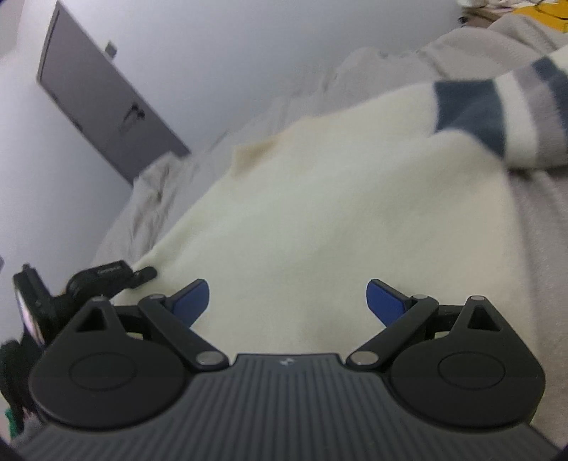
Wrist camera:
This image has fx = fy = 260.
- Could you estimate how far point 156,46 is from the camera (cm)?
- 99 centimeters
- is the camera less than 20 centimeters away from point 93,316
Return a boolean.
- true
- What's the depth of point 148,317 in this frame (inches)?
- 3 inches
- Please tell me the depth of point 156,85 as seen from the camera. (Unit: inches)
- 47 inches
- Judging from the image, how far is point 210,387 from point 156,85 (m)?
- 1.58 meters
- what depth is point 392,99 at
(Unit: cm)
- 28 centimeters
